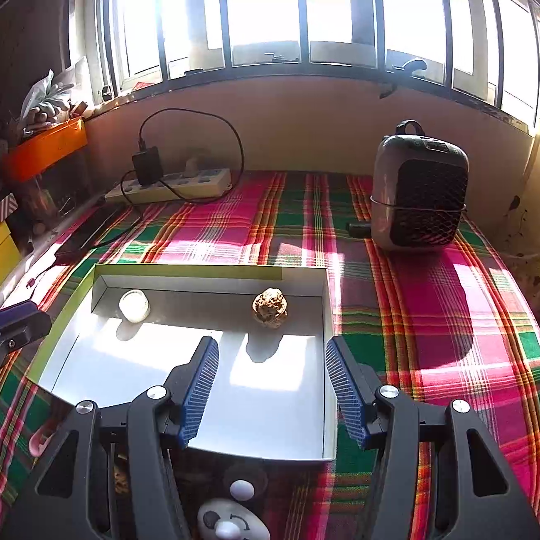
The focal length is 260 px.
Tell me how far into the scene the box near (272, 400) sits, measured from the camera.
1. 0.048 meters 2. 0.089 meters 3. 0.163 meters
3. 0.163 meters
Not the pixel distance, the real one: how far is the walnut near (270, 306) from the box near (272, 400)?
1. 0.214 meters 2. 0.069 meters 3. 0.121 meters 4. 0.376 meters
2. 0.069 meters
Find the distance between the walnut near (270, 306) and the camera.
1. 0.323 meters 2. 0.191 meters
2. 0.191 meters
